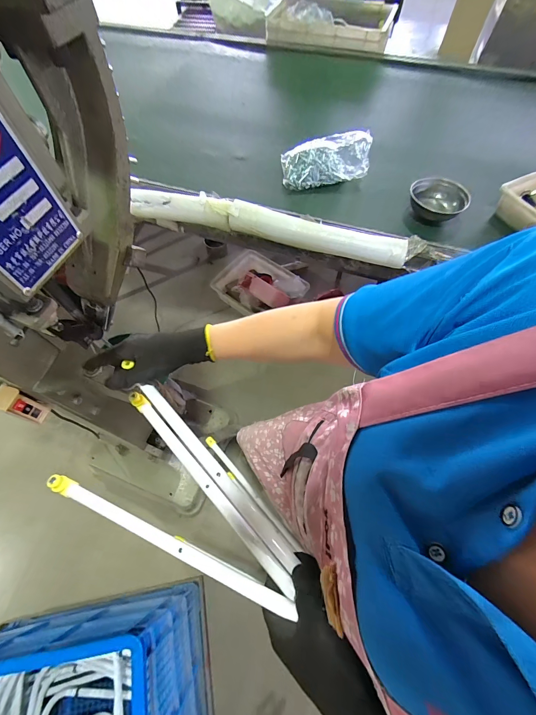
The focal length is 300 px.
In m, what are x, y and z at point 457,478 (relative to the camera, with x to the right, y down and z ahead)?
(0.111, 0.072, 0.176)

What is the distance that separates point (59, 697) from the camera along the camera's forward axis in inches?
33.13

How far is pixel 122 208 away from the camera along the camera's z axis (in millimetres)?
283

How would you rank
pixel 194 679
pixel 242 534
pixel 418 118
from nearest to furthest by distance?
pixel 242 534 → pixel 194 679 → pixel 418 118

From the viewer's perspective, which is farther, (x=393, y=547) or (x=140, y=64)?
(x=140, y=64)

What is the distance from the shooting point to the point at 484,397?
181 millimetres

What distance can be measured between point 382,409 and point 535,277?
121 mm

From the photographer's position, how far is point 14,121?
188mm

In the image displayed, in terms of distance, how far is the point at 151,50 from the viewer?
4.110ft

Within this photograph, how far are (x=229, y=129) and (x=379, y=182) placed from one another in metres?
0.58

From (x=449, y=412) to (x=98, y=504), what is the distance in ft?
1.35

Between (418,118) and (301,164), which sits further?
(418,118)

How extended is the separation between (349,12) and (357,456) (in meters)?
2.40

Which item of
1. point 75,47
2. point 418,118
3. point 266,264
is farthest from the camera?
point 266,264

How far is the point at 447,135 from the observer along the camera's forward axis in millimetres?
1382

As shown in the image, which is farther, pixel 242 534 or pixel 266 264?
pixel 266 264

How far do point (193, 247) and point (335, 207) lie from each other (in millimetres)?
1264

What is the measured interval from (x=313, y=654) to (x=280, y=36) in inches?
86.59

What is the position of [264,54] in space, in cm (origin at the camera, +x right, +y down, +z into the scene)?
(-1.7, -141.0, 145.0)

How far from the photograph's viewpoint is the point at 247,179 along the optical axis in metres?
1.00

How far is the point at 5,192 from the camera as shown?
0.19 m

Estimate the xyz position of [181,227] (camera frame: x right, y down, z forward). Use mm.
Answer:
(-274, -407, 956)

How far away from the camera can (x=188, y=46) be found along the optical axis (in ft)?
4.42
